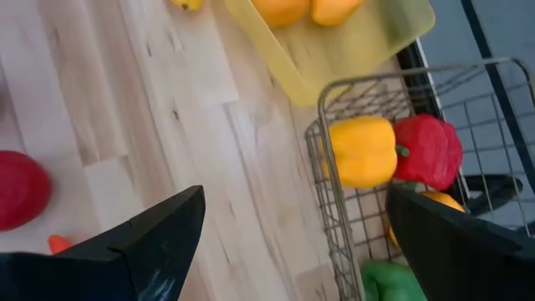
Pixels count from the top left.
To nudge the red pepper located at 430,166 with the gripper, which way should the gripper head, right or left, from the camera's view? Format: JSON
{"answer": "right"}

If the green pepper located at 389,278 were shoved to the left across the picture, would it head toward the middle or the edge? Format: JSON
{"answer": "the middle"}

